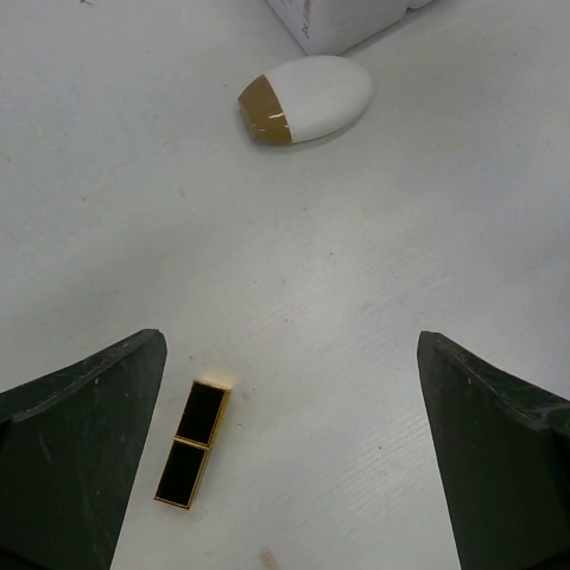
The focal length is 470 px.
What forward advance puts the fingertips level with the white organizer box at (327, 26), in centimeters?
About 26.9 cm

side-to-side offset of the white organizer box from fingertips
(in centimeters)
1.8 cm right

